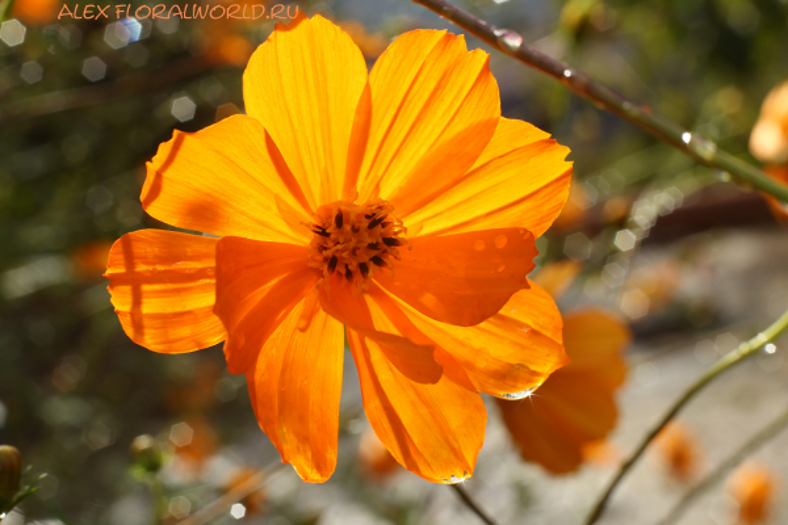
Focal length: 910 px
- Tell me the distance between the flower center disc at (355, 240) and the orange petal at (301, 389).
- 25 mm
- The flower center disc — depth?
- 126 mm
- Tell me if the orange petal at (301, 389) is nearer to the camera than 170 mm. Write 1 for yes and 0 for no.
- 1
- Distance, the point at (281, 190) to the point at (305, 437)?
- 31 mm
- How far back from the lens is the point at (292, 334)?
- 113 mm
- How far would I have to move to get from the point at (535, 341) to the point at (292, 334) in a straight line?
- 30 mm
